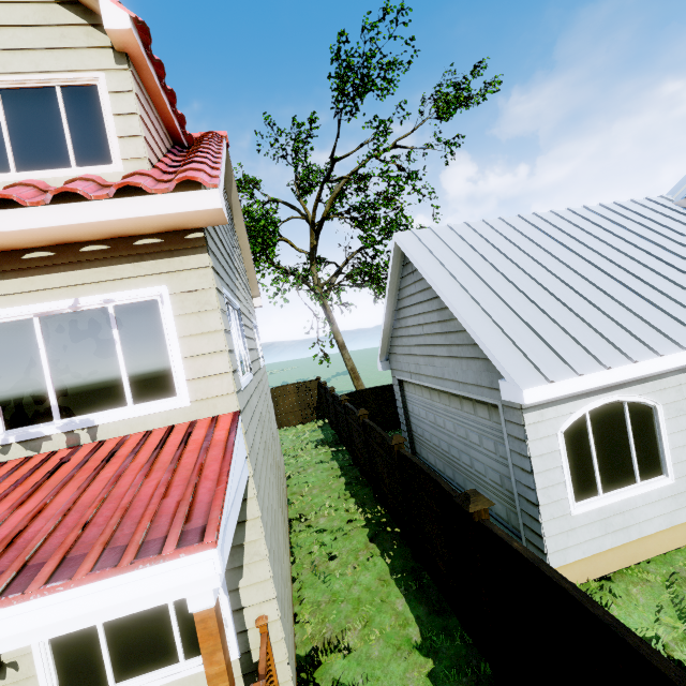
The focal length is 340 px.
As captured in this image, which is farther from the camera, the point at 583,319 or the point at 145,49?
the point at 583,319

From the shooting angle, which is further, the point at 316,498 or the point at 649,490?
the point at 316,498

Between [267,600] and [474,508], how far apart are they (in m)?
2.66

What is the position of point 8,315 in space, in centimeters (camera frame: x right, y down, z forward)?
(-354, -29, 362)

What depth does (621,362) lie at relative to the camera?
16.3 ft

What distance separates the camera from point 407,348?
9.30 m

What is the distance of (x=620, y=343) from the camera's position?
5.18m

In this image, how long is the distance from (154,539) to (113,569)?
25 centimetres

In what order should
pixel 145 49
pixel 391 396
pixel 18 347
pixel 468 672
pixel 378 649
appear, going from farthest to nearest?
pixel 391 396 > pixel 378 649 > pixel 468 672 > pixel 145 49 > pixel 18 347

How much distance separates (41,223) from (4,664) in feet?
14.9

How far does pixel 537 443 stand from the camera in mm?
5203

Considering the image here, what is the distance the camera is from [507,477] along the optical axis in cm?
606

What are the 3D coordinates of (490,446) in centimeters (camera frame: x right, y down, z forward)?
(275, 193, 641)

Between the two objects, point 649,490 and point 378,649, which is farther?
point 649,490

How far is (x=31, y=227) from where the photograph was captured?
127 inches

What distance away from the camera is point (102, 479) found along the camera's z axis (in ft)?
9.73

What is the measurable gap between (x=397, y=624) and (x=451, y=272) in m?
5.98

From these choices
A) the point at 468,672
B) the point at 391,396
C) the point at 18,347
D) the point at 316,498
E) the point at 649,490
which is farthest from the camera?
the point at 391,396

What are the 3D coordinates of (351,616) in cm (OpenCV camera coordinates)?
(13, 447, 559)

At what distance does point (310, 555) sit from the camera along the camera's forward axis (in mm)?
7387

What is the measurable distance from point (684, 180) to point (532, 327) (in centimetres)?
896

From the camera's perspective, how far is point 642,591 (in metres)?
5.12

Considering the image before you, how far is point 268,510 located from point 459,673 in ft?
10.5
